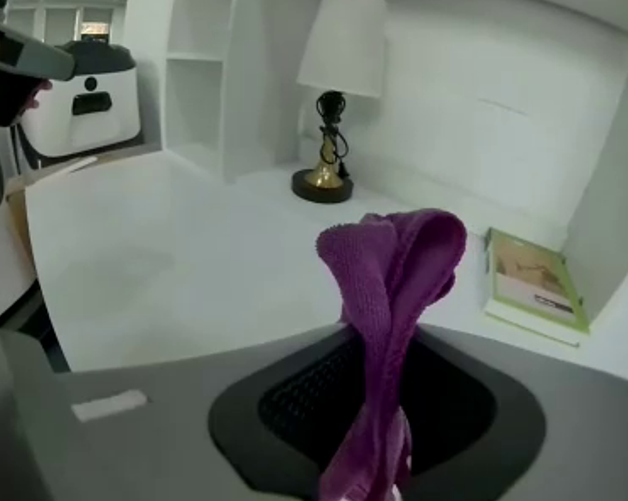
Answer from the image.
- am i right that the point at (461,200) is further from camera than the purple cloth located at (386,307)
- Yes.
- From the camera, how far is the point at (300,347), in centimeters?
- Roughly 8.8 cm.
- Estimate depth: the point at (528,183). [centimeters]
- Roughly 37.7 cm.
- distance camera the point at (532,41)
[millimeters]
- Roughly 249 mm.
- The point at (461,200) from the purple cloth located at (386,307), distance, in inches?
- Roughly 18.8 in.
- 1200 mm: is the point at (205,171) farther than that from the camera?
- No.
